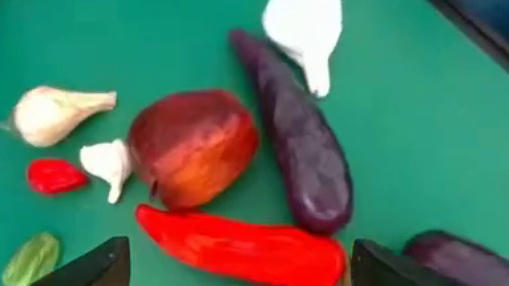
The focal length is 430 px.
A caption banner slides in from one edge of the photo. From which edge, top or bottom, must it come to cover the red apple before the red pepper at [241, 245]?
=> top
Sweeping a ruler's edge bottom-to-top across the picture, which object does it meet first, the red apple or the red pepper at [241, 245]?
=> the red pepper
